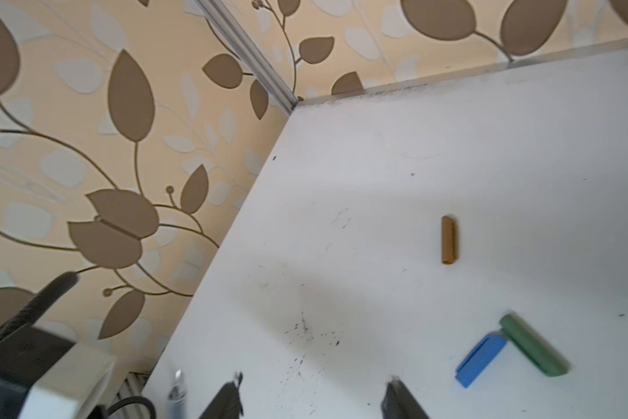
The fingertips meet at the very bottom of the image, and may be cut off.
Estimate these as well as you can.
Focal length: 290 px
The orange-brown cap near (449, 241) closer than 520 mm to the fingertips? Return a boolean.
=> True
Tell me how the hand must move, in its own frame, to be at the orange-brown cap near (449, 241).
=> 167 mm to the right, then 78 mm down, then 243 mm forward
